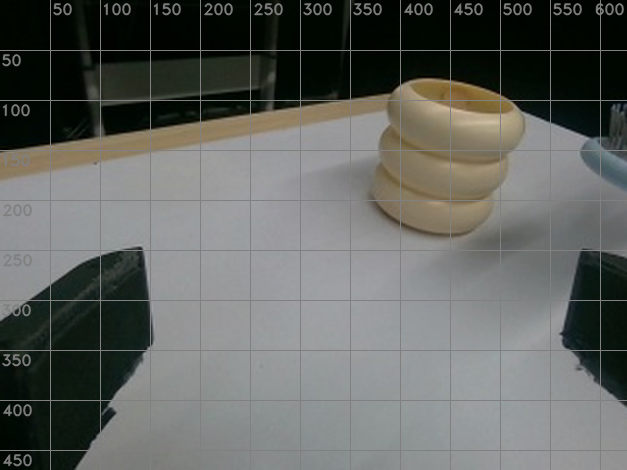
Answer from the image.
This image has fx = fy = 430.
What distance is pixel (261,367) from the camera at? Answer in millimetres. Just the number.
220

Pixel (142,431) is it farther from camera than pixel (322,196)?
No

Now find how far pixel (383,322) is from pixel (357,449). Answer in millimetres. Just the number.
82

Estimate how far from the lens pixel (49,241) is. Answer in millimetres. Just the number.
277

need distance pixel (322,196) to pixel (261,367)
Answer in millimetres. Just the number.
180

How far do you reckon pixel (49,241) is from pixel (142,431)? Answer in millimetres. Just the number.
156

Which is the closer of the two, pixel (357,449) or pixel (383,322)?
pixel (357,449)

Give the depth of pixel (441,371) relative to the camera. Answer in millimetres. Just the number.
232

